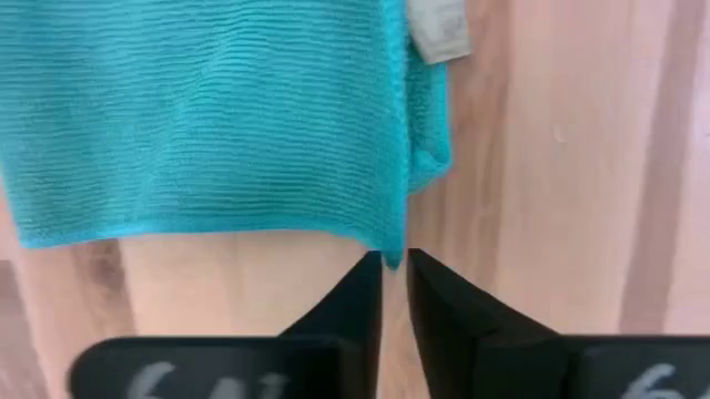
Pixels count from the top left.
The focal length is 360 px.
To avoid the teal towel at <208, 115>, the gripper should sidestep right.
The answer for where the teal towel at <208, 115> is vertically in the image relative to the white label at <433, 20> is down.
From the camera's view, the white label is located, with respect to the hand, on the right.
